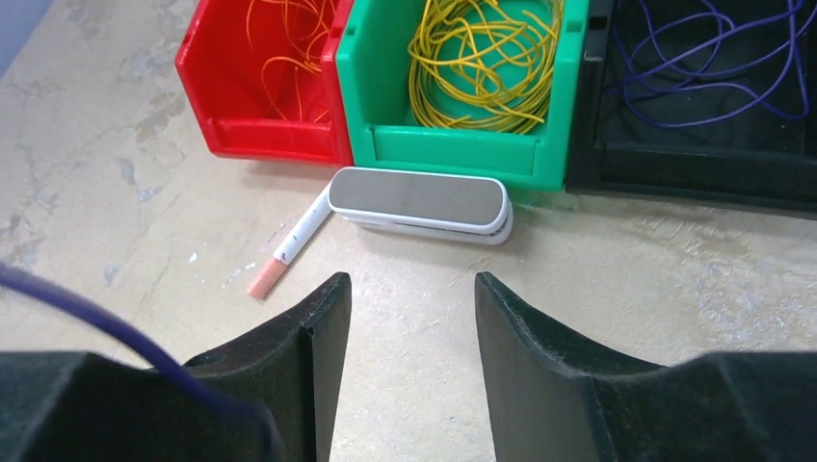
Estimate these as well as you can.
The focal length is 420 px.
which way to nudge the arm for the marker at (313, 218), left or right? left
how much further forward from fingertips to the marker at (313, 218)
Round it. 10 centimetres
